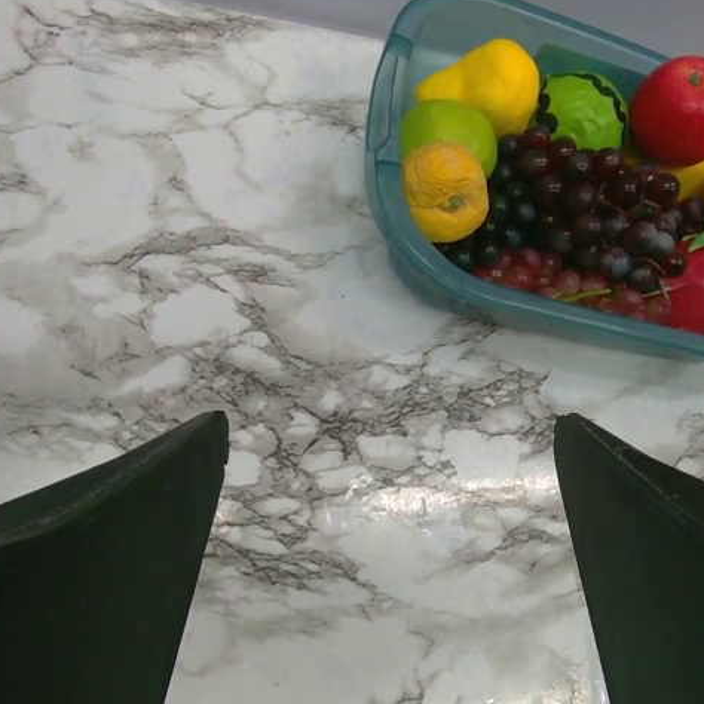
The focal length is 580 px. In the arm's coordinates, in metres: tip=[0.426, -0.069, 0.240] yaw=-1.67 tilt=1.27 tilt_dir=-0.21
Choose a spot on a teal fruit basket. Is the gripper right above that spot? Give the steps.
Teal fruit basket: pixel (441, 24)
Spot straight below the gripper: (282, 518)
Error right in the image ≈ 0.076 m
Error up in the image ≈ 0.337 m
Image right, in the arm's axes = (cos(yaw), sin(yaw)) = (cos(-1.67), sin(-1.67)) = (-0.099, -0.995)
Image up, in the arm's axes = (-sin(yaw), cos(yaw)) = (0.995, -0.099)
Move = error right · image right + error up · image up = 0.076 · (-0.099, -0.995) + 0.337 · (0.995, -0.099) = (0.328, -0.109) m
Goal = tip + move = (0.426, -0.069) + (0.328, -0.109) = (0.754, -0.178) m
Length of the move = √(0.328² + (-0.109)²) = 0.346 m
Lined up (within 0.02 m)? 0.346 ≥ 0.02, so no
